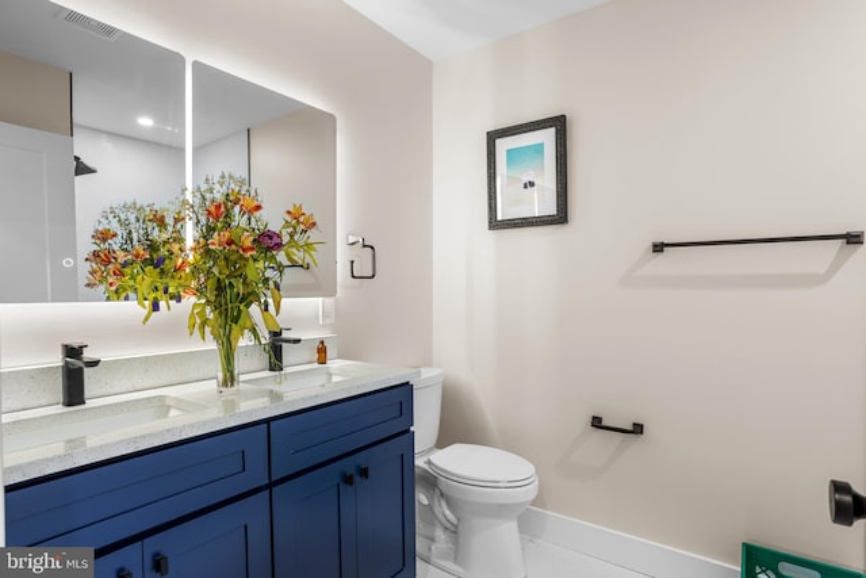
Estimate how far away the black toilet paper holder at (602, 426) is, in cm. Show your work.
Edge pixels: (590, 421), (643, 430)
Physical size ≈ 23.1 cm
Size in pixels = √((643 − 590)² + (430 − 421)²) = 54 px
Focal length ≈ 500 px
Distance = focal length × physical size / size in pixels = 500 × 23.1 / 54 = 213.9 cm
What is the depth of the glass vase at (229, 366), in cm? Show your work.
Edge pixels: (228, 343), (228, 393)
Physical size ≈ 14.9 cm
Size in pixels = 393 − 343 = 50 px
Distance = focal length × physical size / size in pixels = 500 × 14.9 / 50 = 149.0 cm
